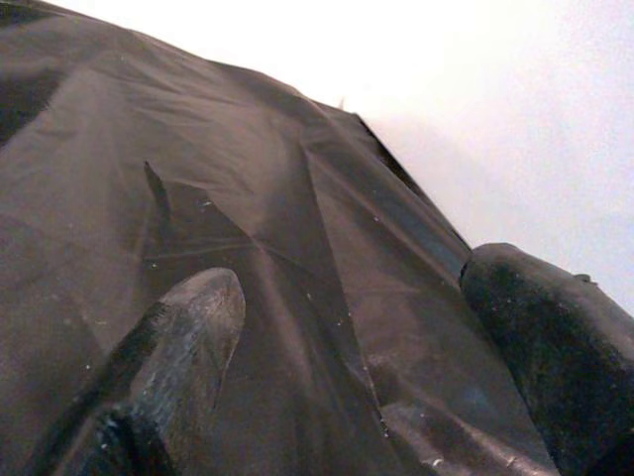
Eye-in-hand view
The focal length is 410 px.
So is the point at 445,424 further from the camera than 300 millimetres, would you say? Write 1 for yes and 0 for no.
0
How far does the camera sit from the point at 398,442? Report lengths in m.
0.160 metres or so.
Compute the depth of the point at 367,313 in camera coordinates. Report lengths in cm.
That's 21.9 centimetres.
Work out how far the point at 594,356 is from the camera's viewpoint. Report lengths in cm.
Somewhere near 6.2 centimetres.
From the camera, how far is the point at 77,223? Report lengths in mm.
It's about 184 millimetres away.
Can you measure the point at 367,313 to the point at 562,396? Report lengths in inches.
The distance is about 6.0 inches.
